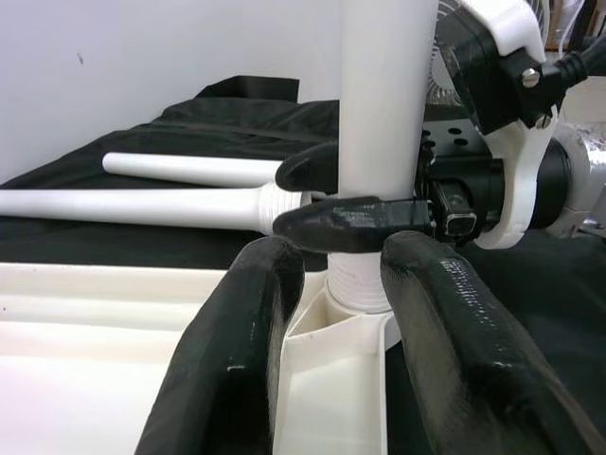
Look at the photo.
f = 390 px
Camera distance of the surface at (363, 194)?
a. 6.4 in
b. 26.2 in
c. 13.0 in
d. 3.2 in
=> a
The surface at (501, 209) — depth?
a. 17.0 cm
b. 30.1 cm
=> a
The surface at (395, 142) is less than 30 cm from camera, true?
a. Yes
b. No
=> a
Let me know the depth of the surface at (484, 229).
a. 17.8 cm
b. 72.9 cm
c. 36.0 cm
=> a
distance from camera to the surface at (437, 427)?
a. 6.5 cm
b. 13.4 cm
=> a
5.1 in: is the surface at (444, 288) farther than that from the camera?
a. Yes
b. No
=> b
